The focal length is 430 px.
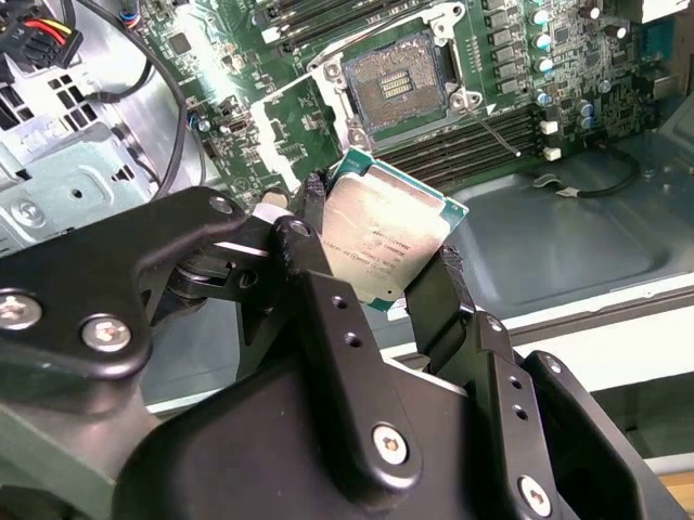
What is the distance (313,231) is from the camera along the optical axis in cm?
11.8

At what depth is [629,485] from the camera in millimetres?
83

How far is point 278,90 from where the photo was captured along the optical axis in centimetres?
28.4

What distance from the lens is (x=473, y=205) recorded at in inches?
12.31

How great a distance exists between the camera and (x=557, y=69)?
0.275 meters

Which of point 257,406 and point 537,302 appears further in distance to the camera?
point 537,302

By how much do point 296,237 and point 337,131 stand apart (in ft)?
0.646

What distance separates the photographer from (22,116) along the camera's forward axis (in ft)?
0.801

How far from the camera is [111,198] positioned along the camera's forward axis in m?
0.244

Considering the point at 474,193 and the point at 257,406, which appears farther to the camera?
the point at 474,193

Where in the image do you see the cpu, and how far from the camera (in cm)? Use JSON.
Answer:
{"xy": [385, 244], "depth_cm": 15.1}

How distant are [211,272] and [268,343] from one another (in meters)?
0.025

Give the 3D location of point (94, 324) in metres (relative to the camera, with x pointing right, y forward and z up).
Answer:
(-0.037, 0.063, -0.010)

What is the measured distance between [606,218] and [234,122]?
0.245 metres

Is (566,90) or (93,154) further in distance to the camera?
(566,90)

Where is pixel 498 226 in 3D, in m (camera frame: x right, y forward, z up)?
(0.101, 0.282, 0.020)

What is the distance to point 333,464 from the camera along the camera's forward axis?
0.062 metres

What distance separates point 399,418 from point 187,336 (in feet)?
0.885
